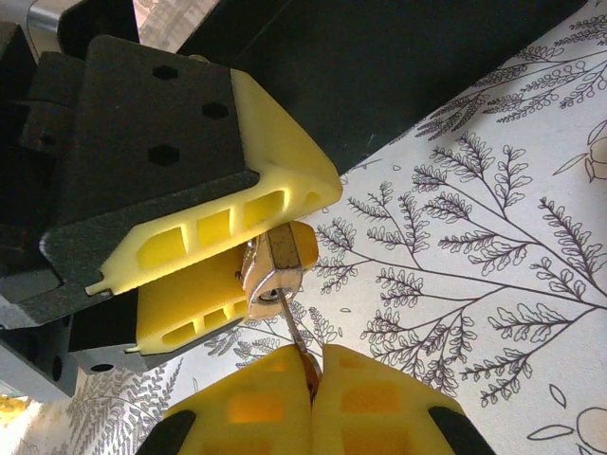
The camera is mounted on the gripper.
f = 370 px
Need to know the nearer one: point [475, 227] or point [383, 90].

Point [475, 227].

How far does the camera sit from point [126, 108]?

7.4 cm.

How far off is point [106, 123] from whoever took this picture?

7.0 cm.

What's the camera's distance to point [56, 236]?

5.7 cm.

Say whether point [42, 207] is located less than 20 cm from the camera that shot this.

Yes.

12 cm — is point [126, 149] closer than that to the camera?

Yes.

